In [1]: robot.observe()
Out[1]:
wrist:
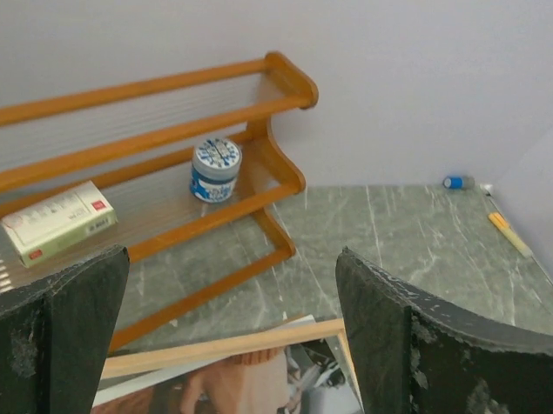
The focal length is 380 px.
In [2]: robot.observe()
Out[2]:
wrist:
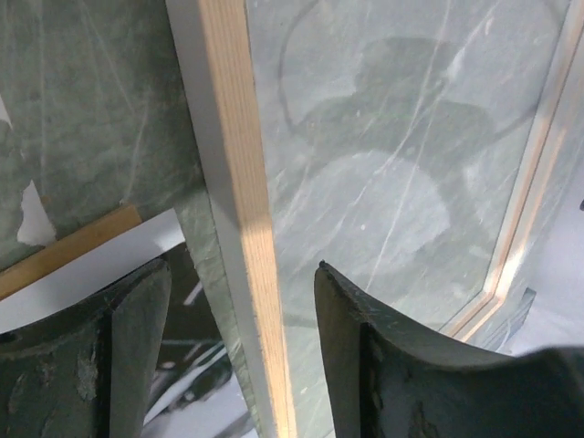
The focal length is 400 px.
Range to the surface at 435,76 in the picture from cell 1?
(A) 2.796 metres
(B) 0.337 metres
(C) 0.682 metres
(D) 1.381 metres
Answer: C
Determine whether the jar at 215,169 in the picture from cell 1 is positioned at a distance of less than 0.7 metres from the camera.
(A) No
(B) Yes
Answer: B
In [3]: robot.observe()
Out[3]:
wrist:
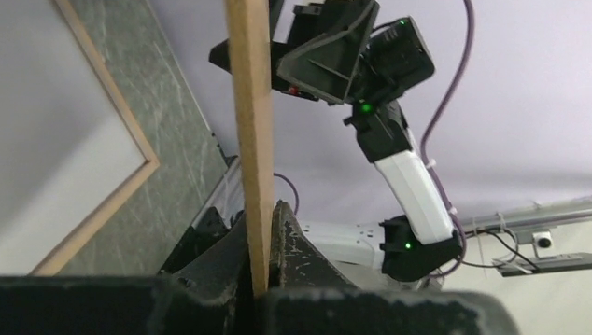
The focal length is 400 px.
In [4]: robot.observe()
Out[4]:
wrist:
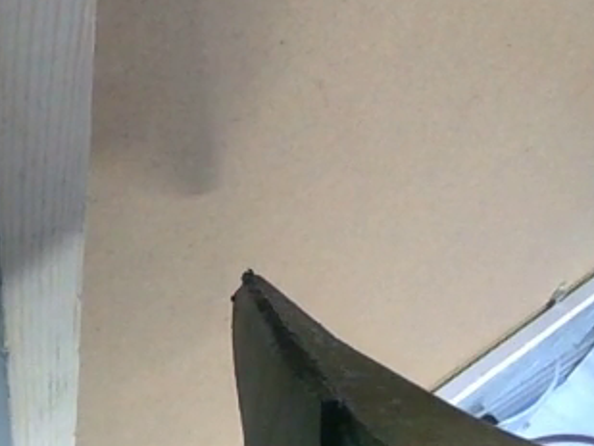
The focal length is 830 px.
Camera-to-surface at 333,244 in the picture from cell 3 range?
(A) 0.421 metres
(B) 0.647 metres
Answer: B
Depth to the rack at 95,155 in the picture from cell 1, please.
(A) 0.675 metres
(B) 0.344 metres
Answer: B
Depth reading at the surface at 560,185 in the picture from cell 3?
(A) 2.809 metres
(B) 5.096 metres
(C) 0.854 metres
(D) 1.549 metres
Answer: C
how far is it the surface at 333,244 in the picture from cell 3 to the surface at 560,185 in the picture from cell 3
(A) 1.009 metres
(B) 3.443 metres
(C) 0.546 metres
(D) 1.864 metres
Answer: C
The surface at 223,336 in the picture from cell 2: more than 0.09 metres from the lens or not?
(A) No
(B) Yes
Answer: B
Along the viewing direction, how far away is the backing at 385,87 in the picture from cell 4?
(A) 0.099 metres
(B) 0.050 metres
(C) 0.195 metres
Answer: C
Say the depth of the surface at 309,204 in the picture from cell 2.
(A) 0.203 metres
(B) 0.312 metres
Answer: A
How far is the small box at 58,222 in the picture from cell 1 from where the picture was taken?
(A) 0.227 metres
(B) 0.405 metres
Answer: B
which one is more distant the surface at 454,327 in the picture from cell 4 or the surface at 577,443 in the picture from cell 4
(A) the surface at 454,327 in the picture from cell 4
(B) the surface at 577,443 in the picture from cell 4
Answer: B
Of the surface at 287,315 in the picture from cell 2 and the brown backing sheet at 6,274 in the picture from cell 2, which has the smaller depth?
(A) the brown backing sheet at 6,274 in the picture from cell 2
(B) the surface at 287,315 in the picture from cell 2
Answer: A
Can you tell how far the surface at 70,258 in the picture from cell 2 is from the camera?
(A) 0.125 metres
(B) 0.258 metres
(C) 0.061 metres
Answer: A
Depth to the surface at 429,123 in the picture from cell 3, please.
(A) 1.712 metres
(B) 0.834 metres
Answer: B
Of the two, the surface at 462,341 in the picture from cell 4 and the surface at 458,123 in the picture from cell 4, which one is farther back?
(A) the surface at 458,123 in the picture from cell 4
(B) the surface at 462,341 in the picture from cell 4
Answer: B
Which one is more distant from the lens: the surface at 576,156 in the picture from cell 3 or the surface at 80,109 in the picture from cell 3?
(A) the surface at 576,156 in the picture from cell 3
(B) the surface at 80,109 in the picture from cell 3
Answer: A
